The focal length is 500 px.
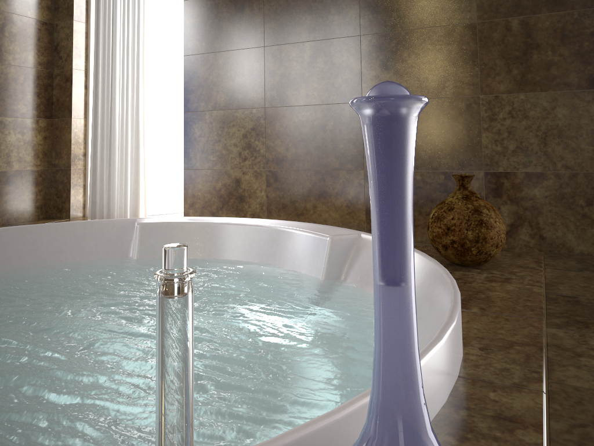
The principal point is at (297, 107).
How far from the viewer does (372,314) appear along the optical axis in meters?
1.23

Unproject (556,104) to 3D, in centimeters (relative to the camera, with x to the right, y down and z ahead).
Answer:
(116, -1, 225)

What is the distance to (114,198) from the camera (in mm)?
3297

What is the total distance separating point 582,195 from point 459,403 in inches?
70.0

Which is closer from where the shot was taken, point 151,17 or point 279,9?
point 279,9

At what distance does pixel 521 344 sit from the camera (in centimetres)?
92

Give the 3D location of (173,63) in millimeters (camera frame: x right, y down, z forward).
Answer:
(-1001, -357, 4071)

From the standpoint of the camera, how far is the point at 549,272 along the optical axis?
6.21 feet

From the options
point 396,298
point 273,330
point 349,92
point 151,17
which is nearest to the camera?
point 396,298

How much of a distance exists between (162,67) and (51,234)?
227 centimetres

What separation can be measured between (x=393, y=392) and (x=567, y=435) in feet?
2.48

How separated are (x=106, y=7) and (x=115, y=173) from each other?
1.14 meters

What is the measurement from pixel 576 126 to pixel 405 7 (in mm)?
971

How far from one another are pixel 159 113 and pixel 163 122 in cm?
8

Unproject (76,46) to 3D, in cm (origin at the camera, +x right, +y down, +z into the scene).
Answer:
(-161, -44, 366)

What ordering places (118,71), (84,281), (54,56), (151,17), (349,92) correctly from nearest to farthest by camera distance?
(84,281) → (349,92) → (118,71) → (54,56) → (151,17)

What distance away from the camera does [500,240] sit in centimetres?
146

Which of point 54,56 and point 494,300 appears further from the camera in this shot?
point 54,56

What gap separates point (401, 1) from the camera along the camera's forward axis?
258cm

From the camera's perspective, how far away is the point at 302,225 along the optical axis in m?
1.79

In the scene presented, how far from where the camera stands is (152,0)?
4021 millimetres

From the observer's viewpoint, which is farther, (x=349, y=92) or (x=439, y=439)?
(x=349, y=92)

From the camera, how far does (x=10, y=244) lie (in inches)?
71.7
